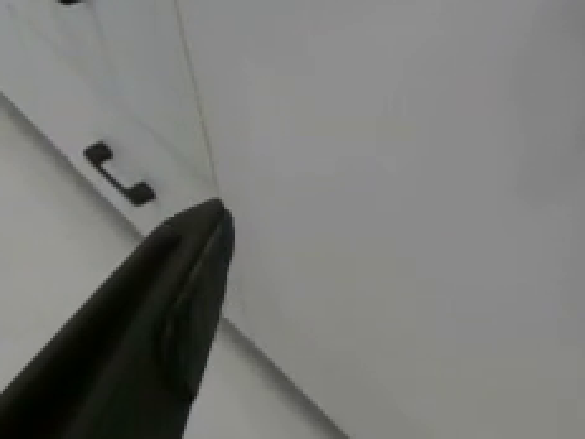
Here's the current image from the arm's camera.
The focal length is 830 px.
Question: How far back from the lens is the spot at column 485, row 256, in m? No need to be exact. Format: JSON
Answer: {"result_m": 0.40}

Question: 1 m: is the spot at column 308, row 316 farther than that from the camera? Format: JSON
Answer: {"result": false}

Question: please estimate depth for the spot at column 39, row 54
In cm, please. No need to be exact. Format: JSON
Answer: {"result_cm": 92}

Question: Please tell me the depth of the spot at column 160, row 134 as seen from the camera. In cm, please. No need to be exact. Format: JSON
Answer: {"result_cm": 74}

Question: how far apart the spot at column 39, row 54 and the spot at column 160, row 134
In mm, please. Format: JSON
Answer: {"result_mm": 248}

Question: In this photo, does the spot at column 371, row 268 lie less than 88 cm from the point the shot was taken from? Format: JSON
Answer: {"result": true}

